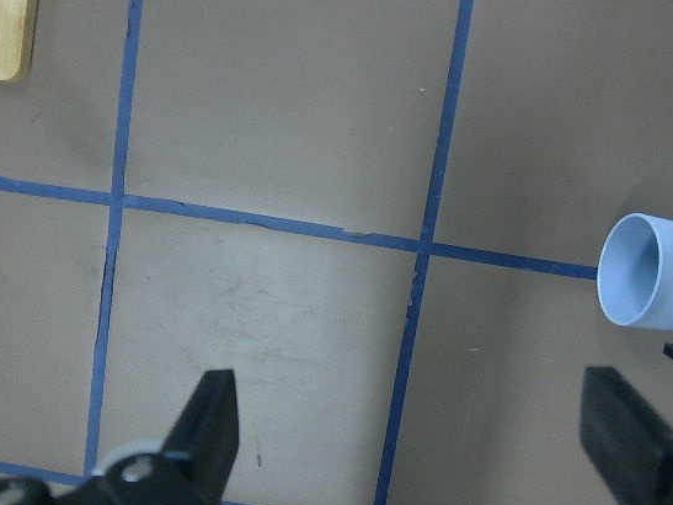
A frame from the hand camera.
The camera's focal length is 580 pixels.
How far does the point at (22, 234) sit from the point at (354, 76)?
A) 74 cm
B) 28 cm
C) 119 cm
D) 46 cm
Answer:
B
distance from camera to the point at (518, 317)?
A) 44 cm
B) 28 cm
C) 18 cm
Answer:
A
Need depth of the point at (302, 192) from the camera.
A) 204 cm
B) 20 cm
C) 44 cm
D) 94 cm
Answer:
C
